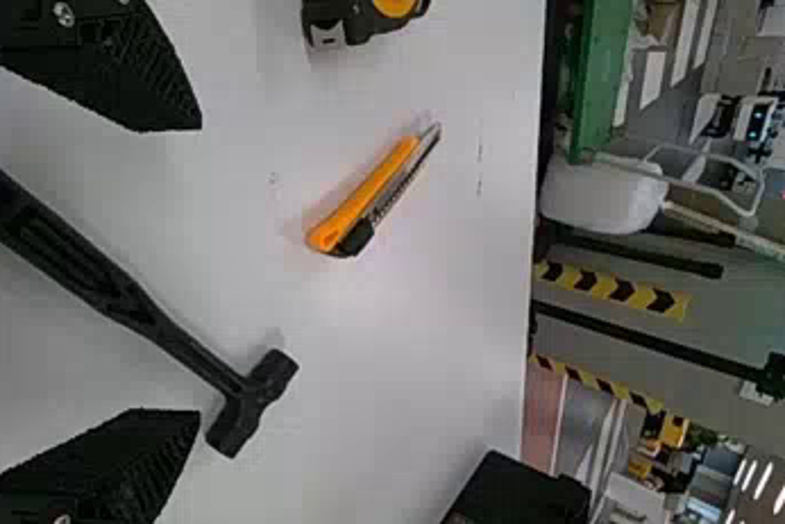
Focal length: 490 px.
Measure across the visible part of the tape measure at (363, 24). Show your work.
Physical size ≈ 6.2 cm
Edge pixels: (302, 24), (407, 24)
Size in the image = 407 − 302 = 105 px
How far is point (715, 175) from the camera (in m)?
6.238
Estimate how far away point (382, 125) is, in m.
0.361
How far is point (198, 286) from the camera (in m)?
0.275
